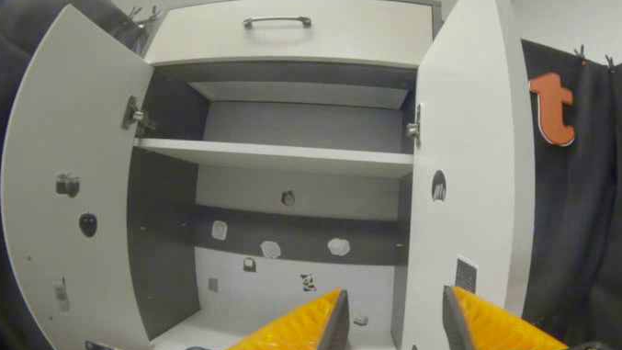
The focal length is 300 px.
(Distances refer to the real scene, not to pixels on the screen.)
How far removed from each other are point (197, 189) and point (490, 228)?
67.9 centimetres

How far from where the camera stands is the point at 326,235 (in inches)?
25.43

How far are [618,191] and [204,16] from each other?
1.21 meters

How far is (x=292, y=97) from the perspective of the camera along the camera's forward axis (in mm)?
644

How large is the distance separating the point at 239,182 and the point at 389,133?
37.4cm

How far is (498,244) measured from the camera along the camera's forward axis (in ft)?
0.43

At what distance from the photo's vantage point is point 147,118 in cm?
46.3

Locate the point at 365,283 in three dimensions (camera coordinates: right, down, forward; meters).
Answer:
(0.111, 0.282, 0.622)

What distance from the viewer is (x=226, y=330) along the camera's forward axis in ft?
1.87

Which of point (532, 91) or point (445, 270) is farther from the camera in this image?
point (532, 91)

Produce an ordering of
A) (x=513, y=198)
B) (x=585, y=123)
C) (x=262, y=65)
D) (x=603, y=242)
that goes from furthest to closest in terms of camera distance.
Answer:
(x=585, y=123), (x=603, y=242), (x=262, y=65), (x=513, y=198)

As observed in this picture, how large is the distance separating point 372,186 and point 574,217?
606 mm

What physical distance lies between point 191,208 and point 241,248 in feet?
0.53

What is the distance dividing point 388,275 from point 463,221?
1.602 feet

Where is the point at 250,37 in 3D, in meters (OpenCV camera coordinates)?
(-0.112, -0.246, 0.424)

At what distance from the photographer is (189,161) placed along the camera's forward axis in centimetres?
63.4

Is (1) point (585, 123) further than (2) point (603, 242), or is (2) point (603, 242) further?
(1) point (585, 123)

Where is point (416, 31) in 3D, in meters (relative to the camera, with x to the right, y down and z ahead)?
(0.154, -0.261, 0.394)

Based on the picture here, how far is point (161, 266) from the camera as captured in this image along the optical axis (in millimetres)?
532

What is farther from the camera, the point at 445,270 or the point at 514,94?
the point at 445,270

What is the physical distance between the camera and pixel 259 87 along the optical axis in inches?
23.01

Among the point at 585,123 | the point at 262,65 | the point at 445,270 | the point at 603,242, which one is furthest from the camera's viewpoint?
the point at 585,123

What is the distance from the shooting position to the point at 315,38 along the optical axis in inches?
16.08
